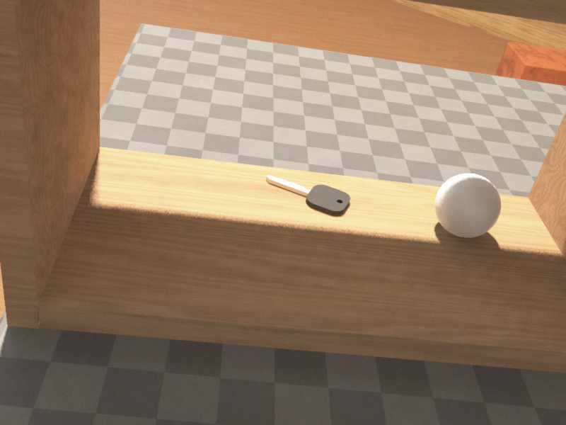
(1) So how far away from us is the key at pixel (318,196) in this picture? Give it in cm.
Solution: 43.1 cm.
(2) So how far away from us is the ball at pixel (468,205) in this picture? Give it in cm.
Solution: 39.9 cm.
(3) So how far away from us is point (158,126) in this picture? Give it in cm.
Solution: 51.2 cm.
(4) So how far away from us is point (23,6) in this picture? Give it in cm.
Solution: 24.5 cm.
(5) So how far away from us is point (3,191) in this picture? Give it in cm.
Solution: 28.0 cm.
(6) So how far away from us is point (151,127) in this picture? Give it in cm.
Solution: 50.9 cm.
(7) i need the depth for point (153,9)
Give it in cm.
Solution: 298.0 cm.
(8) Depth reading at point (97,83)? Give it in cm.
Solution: 41.3 cm.
